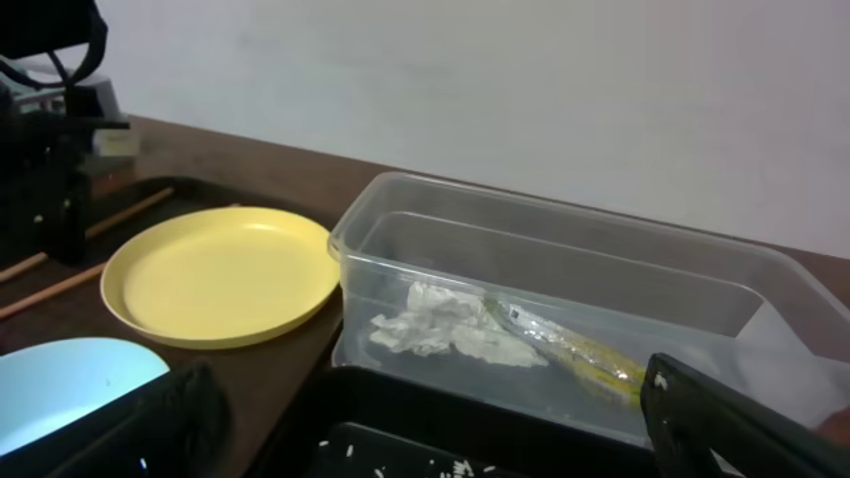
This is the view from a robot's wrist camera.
(1) Determine if the end effector, advanced 70 millimeters along its pointing direction, would still be short of the black tray at <408, 424>.
Solution: yes
(2) How far are the tips of the gripper jaws from the yellow plate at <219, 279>, in millimetres? No need to be exact.
Solution: 318
(3) The gripper needs to line up with the black tray at <408, 424>; what side-to-side move does that take, in millimetres? No need to be exact.
Solution: left by 8
(4) vertical gripper-frame offset to the black tray at <408, 424>, in millimetres? No need to be exact.
Solution: down by 138
